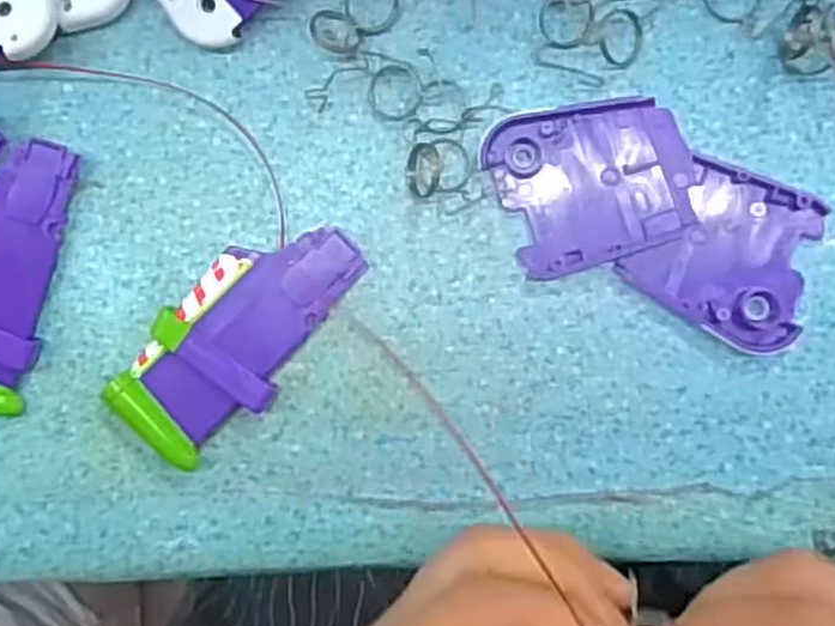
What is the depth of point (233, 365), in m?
0.281
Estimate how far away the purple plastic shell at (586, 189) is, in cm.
28.8
